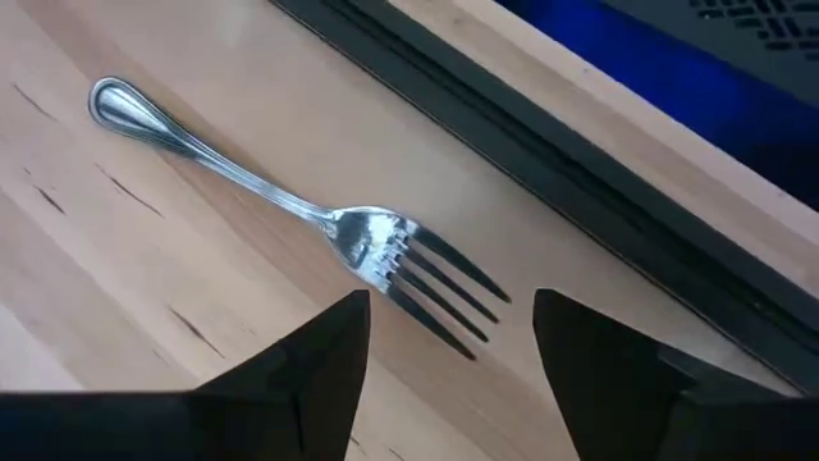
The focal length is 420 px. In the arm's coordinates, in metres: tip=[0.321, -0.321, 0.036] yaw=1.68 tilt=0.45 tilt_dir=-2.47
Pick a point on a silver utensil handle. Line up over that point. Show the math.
Silver utensil handle: pixel (126, 113)
Spot straight below the gripper: (469, 289)
Error right in the picture: about -0.144 m
Error up in the picture: about 0.070 m
Picture right, in the arm's axes = (cos(yaw), sin(yaw)) = (cos(1.68), sin(1.68)) = (-0.109, 0.994)
Picture up, in the arm's axes = (-sin(yaw), cos(yaw)) = (-0.994, -0.109)
Move = error right * picture right + error up * picture up = -0.144 * (-0.109, 0.994) + 0.070 * (-0.994, -0.109) = (-0.054, -0.151) m
Goal = tip + move = (0.321, -0.321) + (-0.054, -0.151) = (0.267, -0.472) m
Distance to move = sqrt((-0.054)^2 + (-0.151)^2) = 0.160 m
Lined up before moving (within 0.02 m)? 0.160 >= 0.02, so no
